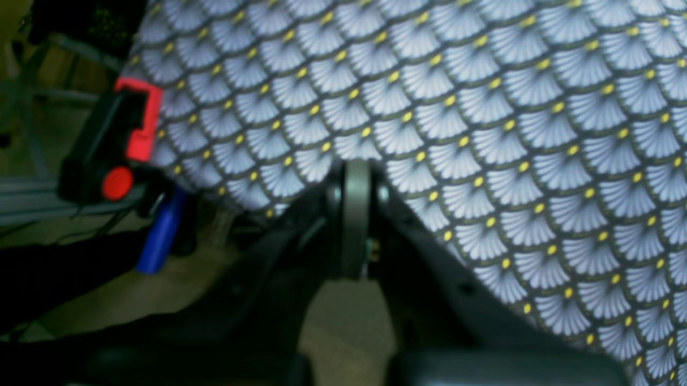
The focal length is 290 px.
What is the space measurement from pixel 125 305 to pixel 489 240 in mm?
1509

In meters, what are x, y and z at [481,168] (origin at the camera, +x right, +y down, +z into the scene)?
(0.084, -0.017, 0.183)

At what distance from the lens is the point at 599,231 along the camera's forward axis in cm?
17.3

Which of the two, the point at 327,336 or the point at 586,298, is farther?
the point at 327,336

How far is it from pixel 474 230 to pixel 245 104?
177mm

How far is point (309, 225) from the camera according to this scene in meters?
0.087

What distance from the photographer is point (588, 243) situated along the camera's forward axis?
0.174 meters

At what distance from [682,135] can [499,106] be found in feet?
0.334

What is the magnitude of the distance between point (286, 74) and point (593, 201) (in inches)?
8.27

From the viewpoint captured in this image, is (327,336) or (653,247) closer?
(653,247)

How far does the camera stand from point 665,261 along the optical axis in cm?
16.7

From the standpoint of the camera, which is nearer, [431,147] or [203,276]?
[431,147]

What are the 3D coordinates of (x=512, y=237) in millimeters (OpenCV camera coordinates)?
(102, 26, 181)

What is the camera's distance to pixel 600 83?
17.0 cm

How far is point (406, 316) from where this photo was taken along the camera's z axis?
0.081 meters

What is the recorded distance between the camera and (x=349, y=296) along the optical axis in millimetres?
1058

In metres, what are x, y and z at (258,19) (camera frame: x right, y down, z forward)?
(-0.062, -0.122, 0.201)

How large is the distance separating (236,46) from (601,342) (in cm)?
30.4

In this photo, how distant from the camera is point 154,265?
285 mm

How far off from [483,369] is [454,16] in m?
0.202

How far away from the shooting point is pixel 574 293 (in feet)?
0.577

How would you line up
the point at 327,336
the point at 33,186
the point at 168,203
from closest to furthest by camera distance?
the point at 168,203 → the point at 33,186 → the point at 327,336

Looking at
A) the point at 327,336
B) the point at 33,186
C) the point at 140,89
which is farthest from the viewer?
the point at 327,336
